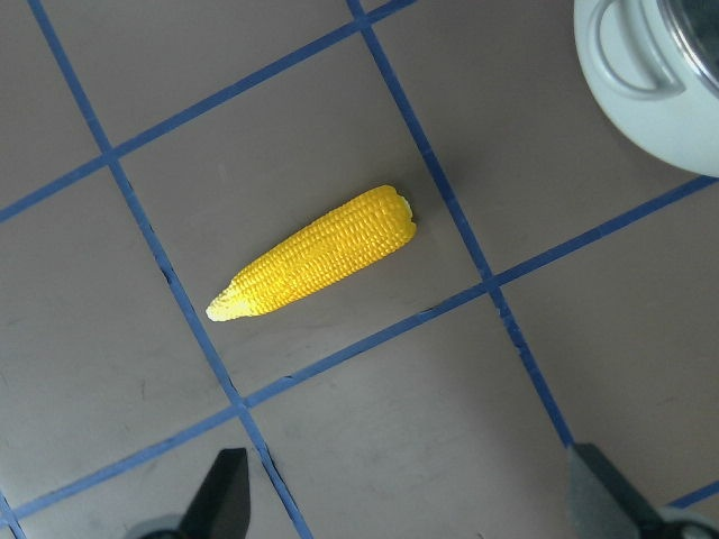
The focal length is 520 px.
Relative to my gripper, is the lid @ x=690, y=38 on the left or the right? right
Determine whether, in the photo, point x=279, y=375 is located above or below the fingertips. above
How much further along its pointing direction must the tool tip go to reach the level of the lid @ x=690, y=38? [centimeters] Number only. 13.9
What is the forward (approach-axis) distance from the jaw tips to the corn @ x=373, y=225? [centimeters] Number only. 24.0
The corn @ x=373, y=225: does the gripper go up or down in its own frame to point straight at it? up
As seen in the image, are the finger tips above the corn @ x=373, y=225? no
